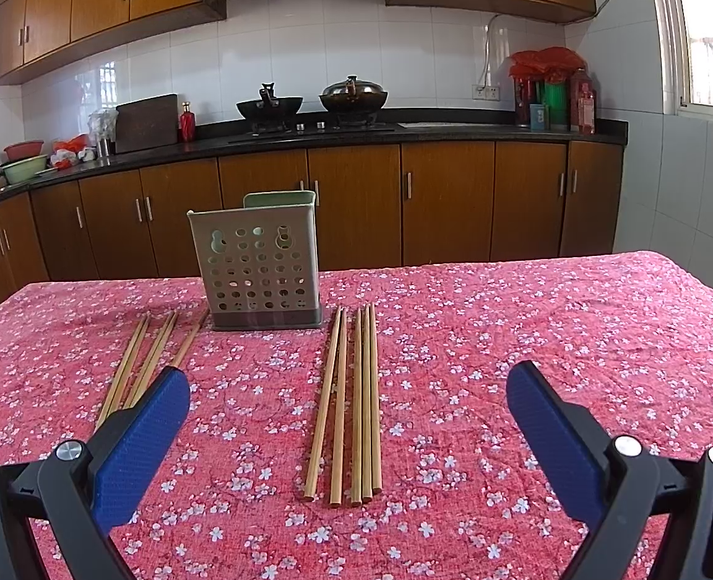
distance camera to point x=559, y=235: 1.64m.
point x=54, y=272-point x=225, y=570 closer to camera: Point x=225, y=570.
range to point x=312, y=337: 0.40m.
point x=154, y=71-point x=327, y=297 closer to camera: Point x=327, y=297.
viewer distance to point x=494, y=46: 1.74m.
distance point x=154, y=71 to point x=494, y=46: 1.95m.
